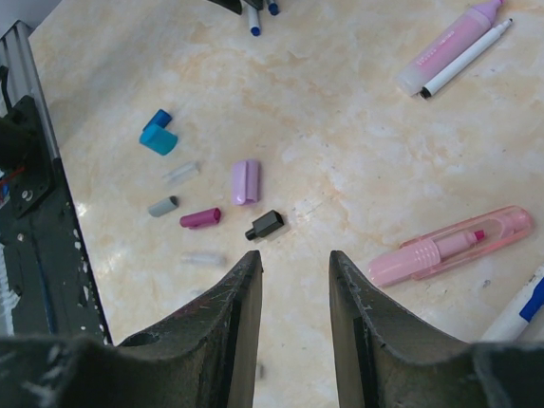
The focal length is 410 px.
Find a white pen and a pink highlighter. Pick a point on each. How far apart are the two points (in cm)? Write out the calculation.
White pen: at (459, 64), depth ≈ 31.1 cm
Pink highlighter: at (444, 249), depth ≈ 27.2 cm
Difference in the image plane ≈ 13.9 cm
Depth difference = 31.1 − 27.2 = 3.9 cm
Total distance = √(difference in the image plane² + depth difference²) = √(13.9² + 3.9²) = 14.4 cm
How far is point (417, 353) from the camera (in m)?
0.065
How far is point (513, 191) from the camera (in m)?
0.275
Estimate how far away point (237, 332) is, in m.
0.087
